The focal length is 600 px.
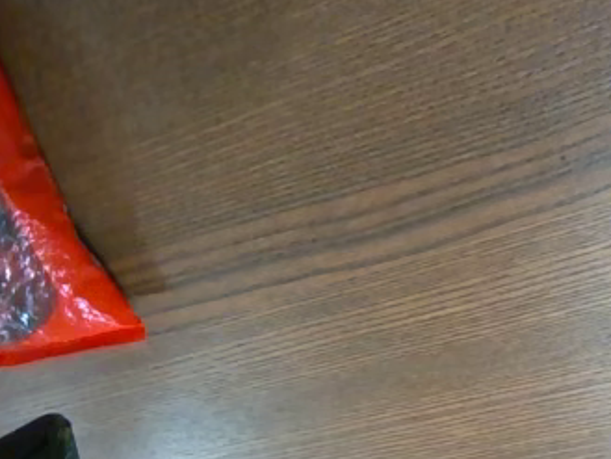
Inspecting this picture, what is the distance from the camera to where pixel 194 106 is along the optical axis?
0.231m

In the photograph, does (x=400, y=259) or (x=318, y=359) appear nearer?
(x=400, y=259)

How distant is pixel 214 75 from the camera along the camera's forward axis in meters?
0.224

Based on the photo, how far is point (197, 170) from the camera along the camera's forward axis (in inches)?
9.40

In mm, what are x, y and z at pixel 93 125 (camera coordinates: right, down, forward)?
(-82, -41, 244)

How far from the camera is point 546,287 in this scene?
0.217 metres

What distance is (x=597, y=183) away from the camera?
7.90 inches

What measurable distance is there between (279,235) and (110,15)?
0.333 feet

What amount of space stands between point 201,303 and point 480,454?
133 millimetres

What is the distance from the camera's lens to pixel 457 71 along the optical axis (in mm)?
202

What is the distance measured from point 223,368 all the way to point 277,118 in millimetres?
113

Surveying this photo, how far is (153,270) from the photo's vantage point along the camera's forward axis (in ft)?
0.849

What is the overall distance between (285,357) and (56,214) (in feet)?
0.356

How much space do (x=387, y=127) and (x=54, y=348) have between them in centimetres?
16.4

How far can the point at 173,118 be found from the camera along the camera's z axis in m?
0.234

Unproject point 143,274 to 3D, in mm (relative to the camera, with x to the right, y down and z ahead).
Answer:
(-67, 19, 261)

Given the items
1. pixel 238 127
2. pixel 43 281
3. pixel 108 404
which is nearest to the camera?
pixel 238 127

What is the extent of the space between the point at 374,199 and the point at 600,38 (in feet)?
0.310

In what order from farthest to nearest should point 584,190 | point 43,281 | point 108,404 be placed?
point 108,404 → point 43,281 → point 584,190

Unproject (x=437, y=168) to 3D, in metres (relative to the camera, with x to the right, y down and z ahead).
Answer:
(0.048, -0.022, 0.214)

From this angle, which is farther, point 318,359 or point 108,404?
point 108,404

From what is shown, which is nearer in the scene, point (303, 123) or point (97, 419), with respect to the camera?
point (303, 123)

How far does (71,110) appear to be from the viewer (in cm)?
24.5
